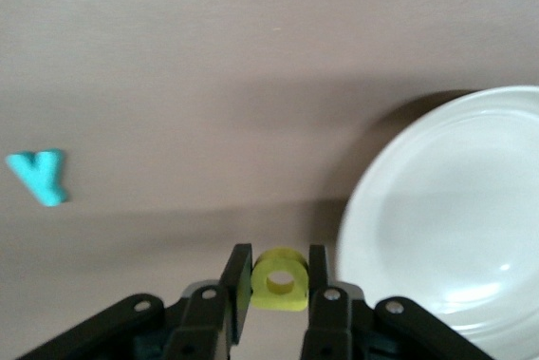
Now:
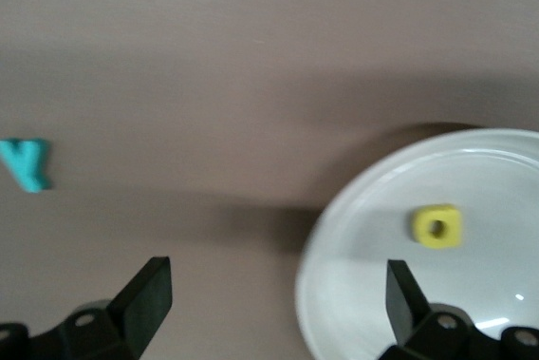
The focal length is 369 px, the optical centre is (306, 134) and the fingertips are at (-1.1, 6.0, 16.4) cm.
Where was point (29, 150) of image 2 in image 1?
[46, 162]
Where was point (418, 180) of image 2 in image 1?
[430, 153]
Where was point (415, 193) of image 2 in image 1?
[428, 166]
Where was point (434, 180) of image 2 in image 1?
[444, 151]
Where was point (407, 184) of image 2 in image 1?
[421, 159]
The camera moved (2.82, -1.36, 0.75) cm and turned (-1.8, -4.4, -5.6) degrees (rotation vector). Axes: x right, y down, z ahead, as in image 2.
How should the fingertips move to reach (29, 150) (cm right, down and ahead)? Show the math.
Match in image 1: (46, 162)
Lens distortion: small
Without the rotation = (46, 162) rotated by (1.8, 4.4, 5.6) degrees = (86, 126)
Shift in x = 86 - 29 = 57 px
Pixels from centre = 86 - 306 = -220 px
Depth = (focal length * move right - pixels from centre * move ahead) / shift = (369 * 2.82 - (-220) * 0.75) / 57 = (1040.58 - (-165)) / 57 = 1205.58 / 57 = 21.2 cm
Right of the camera ≈ -16.2 cm
Down from the camera ≈ 0.9 cm
Offset = (right, down, depth) - fingertips = (-16.2, 0.9, 21.2) - (-1.1, 6.0, 16.4) = (-15.1, -5.1, 4.8) cm
Between the fingers? no
